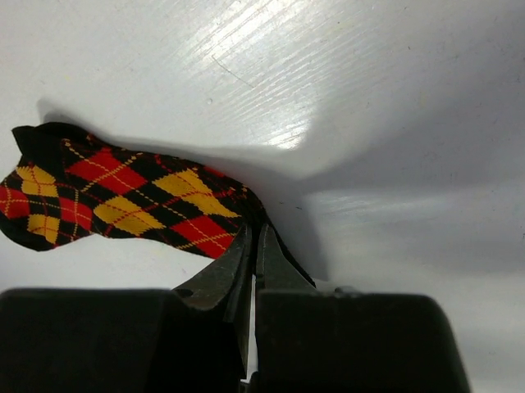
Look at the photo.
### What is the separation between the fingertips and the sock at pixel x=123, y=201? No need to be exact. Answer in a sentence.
The sock at pixel x=123, y=201 is located 11 cm from the end effector's fingertips.

